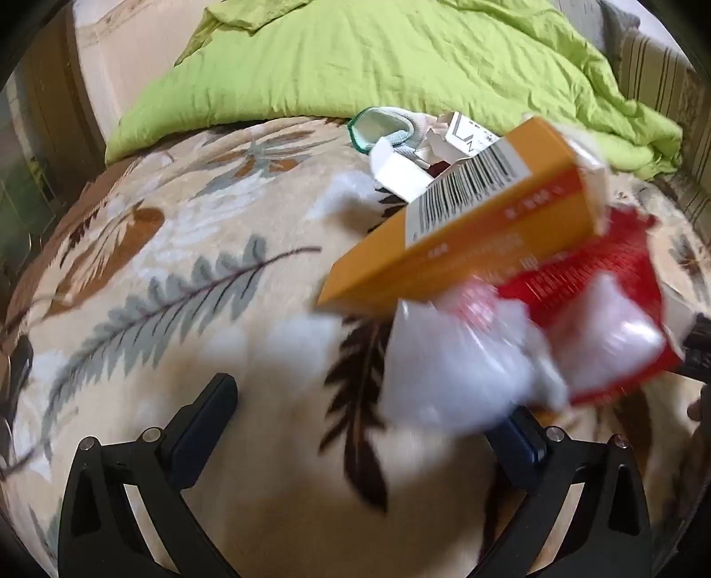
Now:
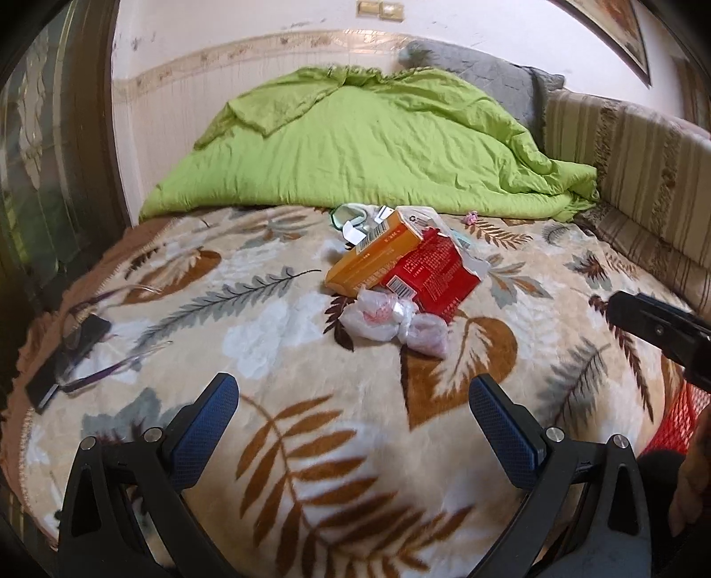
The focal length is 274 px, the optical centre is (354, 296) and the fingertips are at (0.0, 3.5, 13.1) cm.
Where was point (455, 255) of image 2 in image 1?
[646, 274]
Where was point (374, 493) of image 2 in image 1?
out of view
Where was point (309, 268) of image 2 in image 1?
[298, 242]
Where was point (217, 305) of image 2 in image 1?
[132, 332]
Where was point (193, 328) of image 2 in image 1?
[98, 385]
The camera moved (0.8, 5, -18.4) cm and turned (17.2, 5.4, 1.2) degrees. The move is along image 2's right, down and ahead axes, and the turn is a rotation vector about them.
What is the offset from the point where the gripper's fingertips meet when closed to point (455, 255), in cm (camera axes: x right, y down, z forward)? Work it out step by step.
Same point in image 1: (646, 274)
Lens distortion: too large to triangulate
Estimated depth ≈ 24.8 cm
Right of the camera ≈ 9.7 cm
Down from the camera ≈ -3.9 cm
From the fingertips = (right, down, depth) − fingertips = (9.7, -3.9, 24.8) − (0.0, 3.5, 13.1) = (9.7, -7.4, 11.7) cm
Would closing now pinch that exact spot? no
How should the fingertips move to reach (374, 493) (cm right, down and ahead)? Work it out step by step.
Same point in image 1: out of view, so can't triangulate
Estimated depth ≈ 13.6 cm
Right of the camera ≈ 1.2 cm
Down from the camera ≈ 12.1 cm
From the fingertips = (right, down, depth) − fingertips = (1.2, 12.1, 13.6) − (0.0, 3.5, 13.1) = (1.2, 8.6, 0.5) cm
Would closing now pinch that exact spot? no
